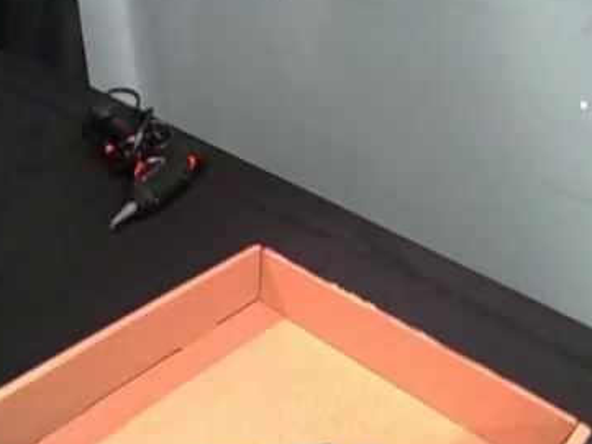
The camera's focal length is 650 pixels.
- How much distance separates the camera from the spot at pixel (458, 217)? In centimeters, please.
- About 78.5 centimeters.
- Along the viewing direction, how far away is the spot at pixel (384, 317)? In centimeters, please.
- About 34.7 centimeters.
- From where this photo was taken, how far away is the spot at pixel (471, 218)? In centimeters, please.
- About 77.3 centimeters.
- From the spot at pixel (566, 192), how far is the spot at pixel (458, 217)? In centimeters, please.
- About 13.2 centimeters.
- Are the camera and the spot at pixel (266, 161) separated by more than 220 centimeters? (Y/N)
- N.
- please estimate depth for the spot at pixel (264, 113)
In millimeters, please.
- About 945 millimeters.
